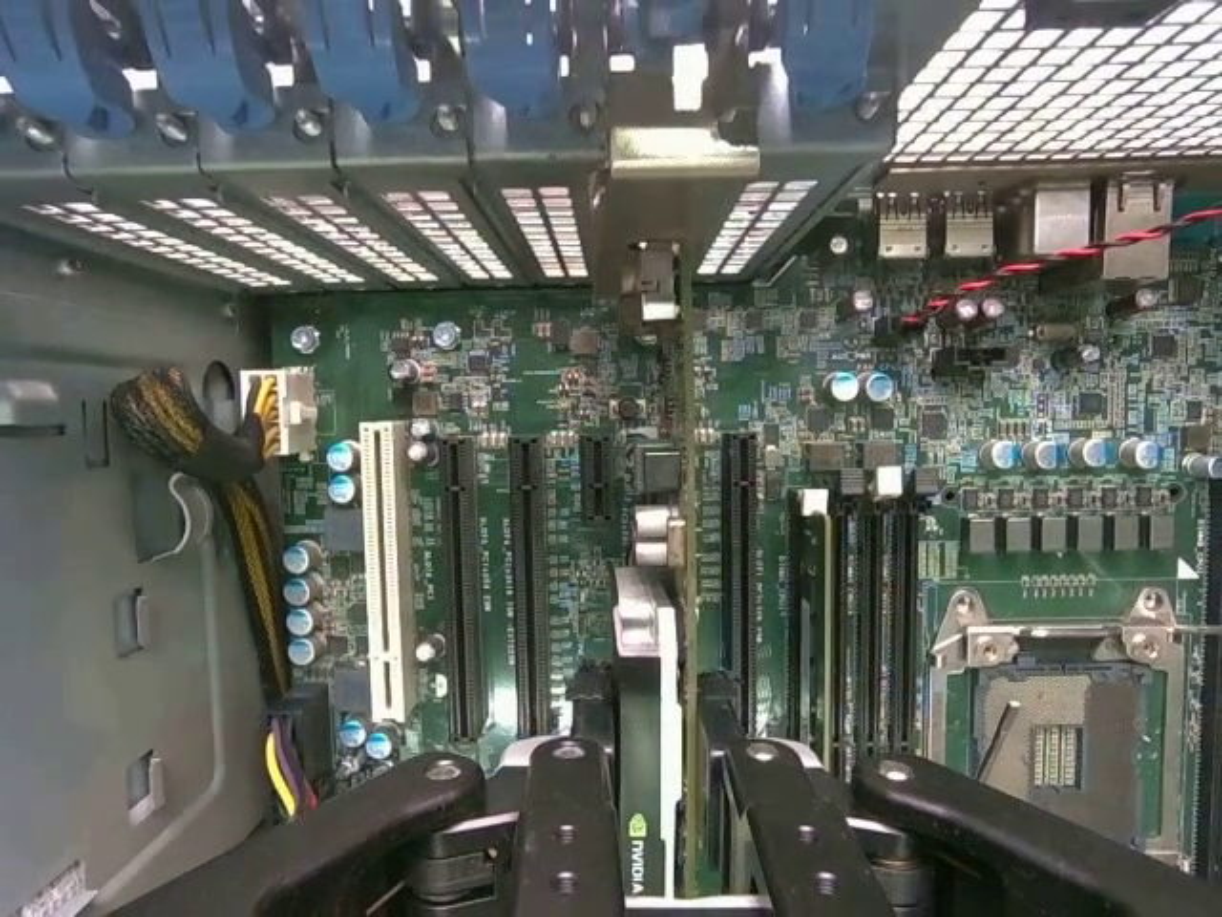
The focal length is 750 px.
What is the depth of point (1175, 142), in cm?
16.8
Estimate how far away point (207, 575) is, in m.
0.197
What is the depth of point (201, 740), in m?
0.192
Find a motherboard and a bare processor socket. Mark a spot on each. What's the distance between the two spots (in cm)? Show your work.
Motherboard: at (514, 384), depth ≈ 22.0 cm
Bare processor socket: at (1060, 726), depth ≈ 22.3 cm
Gap across the image ≈ 19.2 cm
Depth gap = 22.3 - 22.0 = 0.3 cm
Straight-line distance = √(gap across the image² + depth gap²) = √(19.2² + 0.3²) = 19.2 cm
